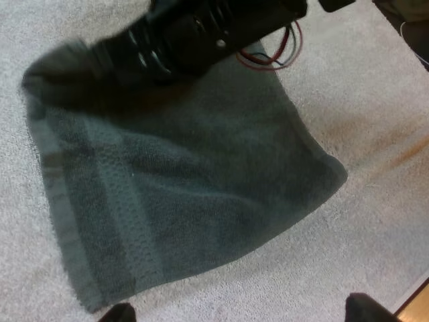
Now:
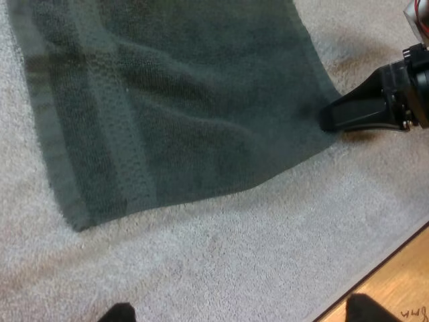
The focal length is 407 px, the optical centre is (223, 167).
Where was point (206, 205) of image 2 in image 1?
[210, 277]
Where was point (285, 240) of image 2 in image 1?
[288, 306]
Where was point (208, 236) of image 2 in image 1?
[213, 308]
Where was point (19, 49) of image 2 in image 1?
[35, 147]
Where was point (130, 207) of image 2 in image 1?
[138, 285]
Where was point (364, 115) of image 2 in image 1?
moved
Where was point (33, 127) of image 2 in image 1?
[49, 217]
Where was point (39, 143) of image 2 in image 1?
[53, 231]
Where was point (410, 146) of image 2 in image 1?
[403, 204]
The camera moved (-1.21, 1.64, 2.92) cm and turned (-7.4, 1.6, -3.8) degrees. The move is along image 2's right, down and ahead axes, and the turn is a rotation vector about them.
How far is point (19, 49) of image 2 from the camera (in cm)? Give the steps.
In image 1: (35, 147)
Lens distortion: small
Without the rotation = (35, 147) rotated by (7.4, -1.6, 3.8) degrees = (21, 80)
Parallax in y = 80 − 49 = 31 px
Pixels from centre = 80 − 167 = -87 px
Depth = (focal length × move down − pixels from centre × move ahead) / parallax = (407 × 1.64 − (-87) × 2.92) / 31 = (667.48 − (-254.04)) / 31 = 921.52 / 31 = 29.7 cm
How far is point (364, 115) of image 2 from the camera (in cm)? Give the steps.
In image 1: it moved, so can't triangulate
Depth by eye ≈ 36.8 cm
